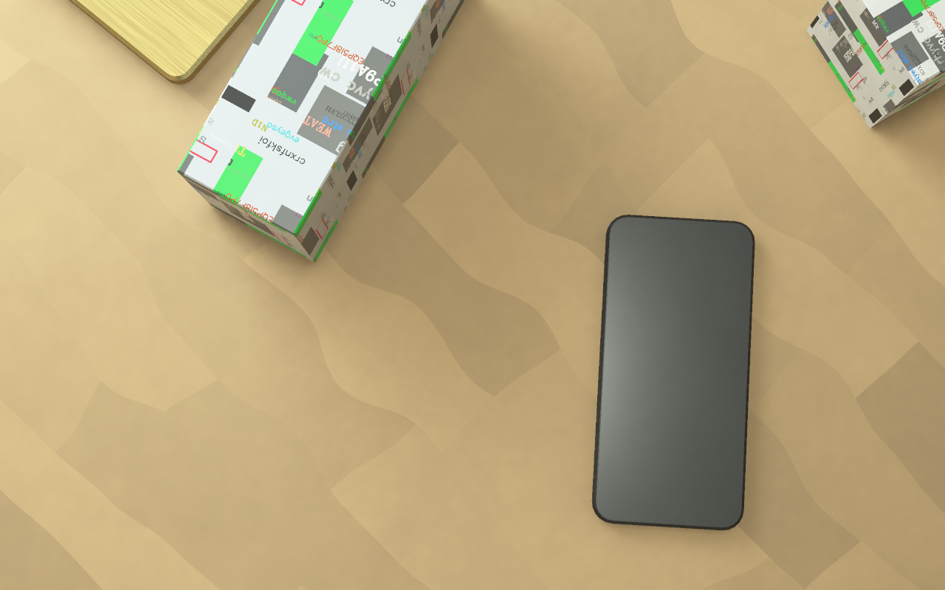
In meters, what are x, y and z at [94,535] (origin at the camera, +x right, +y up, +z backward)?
(-0.195, -0.124, -0.810)

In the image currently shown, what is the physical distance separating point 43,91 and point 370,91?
20.7 cm

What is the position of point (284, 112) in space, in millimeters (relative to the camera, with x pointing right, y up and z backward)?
(-88, 86, -738)

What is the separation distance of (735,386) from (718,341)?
0.081ft

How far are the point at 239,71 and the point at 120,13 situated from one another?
125 mm

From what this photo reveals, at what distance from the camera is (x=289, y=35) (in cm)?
74.2

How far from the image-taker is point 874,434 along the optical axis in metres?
0.81

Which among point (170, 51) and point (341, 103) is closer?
point (341, 103)

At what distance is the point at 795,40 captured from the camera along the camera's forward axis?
0.84 m

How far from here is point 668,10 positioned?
0.84 m

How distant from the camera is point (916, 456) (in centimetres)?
81.2

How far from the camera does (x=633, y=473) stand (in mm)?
804

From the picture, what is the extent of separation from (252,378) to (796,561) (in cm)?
29.7

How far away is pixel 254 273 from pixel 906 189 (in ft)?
1.14

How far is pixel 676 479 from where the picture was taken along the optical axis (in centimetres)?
80.4

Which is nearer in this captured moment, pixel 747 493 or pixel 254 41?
pixel 254 41

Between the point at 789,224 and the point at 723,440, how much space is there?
0.12 m

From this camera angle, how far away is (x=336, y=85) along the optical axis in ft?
2.42

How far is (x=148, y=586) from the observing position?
807 millimetres

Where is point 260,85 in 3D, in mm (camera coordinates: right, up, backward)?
(-100, 99, -739)
